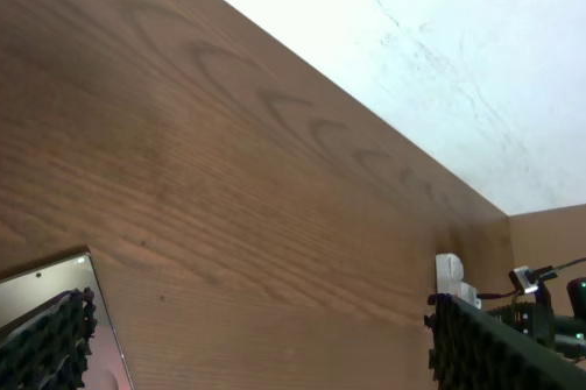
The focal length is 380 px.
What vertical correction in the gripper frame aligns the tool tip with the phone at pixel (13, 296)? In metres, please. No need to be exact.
Down: 0.12 m.

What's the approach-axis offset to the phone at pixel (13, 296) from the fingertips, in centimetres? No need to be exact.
13 cm.

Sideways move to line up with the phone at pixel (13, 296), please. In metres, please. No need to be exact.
Left: 0.18 m.

